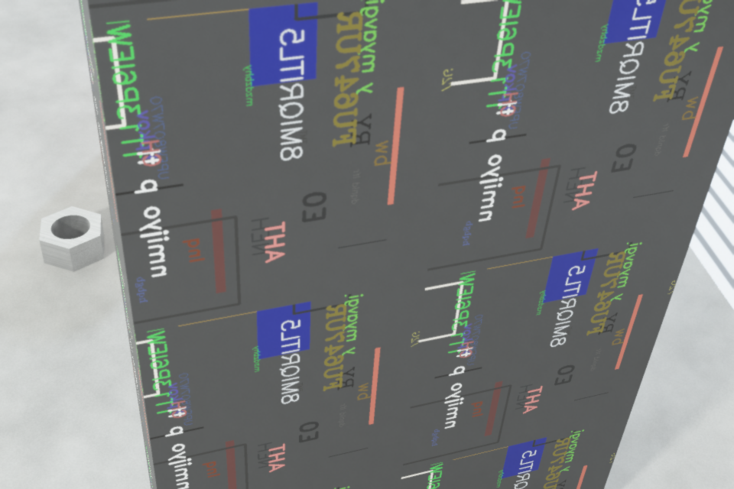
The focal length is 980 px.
### What is the depth value of the nut at (x=69, y=229)?
A) 21.7 inches
B) 15.1 inches
A

### How far from the camera would you say the point at (x=387, y=468) is?
A) 8.5 inches
B) 14.2 inches
B

### Figure out whether the point at (x=264, y=384) or the point at (x=672, y=305) is nearer the camera.
A) the point at (x=672, y=305)
B) the point at (x=264, y=384)
B

### please estimate depth for the point at (x=564, y=213)
A) 11.9 inches
B) 39.3 inches
C) 6.6 inches
D) 21.7 inches
A

